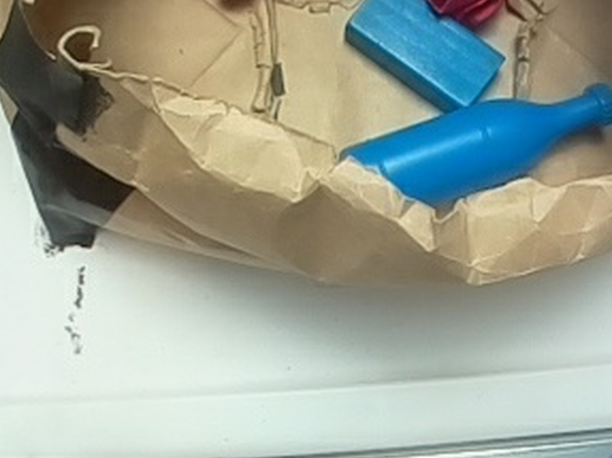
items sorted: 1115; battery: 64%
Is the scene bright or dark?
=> Bright.
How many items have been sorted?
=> 1115 items.
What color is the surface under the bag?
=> White.
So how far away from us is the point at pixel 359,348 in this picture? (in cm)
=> 29.4
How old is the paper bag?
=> Can't tell from the photo.
